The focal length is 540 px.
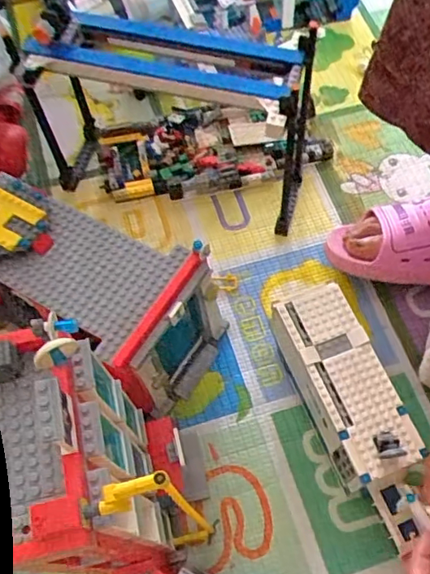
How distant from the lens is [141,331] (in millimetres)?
453

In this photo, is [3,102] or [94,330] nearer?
[94,330]

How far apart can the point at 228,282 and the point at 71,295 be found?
7.53 inches

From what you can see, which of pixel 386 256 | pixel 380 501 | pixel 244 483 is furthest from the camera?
pixel 386 256

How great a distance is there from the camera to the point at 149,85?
0.548 metres

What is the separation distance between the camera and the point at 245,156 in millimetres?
685

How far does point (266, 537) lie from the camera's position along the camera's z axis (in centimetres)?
47.0

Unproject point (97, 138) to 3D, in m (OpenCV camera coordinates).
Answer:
(-0.146, -0.182, 0.725)

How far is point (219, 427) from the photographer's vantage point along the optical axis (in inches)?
20.75

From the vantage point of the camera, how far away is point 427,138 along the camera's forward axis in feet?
1.772

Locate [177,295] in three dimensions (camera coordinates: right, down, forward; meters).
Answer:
(-0.031, 0.009, 0.468)

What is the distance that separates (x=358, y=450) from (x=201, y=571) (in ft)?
0.580

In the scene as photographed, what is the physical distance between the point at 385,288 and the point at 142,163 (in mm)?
326

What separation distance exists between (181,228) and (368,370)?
293mm

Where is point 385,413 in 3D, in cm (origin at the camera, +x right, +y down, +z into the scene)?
(14.6, 10.8, 44.6)

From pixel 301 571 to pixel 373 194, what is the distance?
439 millimetres

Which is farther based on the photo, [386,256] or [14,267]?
[386,256]

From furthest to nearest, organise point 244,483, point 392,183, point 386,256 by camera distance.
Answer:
point 392,183, point 386,256, point 244,483

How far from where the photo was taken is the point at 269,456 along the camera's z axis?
51.0 cm

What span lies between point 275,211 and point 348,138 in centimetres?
14.7

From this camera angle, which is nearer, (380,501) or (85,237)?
(380,501)

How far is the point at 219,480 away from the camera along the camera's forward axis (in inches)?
19.60

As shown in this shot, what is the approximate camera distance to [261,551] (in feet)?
1.522
